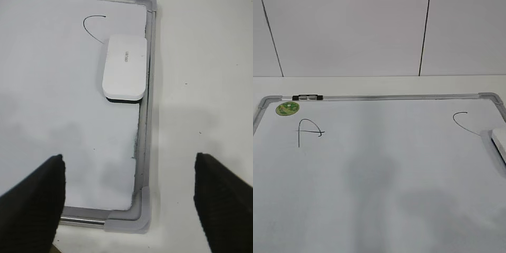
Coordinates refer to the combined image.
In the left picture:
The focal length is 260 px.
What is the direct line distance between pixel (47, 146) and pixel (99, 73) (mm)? ~145 mm
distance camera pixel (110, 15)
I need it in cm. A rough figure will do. ~50 cm
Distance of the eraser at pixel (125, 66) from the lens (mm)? ~378 mm
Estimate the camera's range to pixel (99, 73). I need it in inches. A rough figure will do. ~16 in
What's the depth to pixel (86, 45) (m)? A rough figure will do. ~0.45 m
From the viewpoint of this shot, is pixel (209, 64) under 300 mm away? no
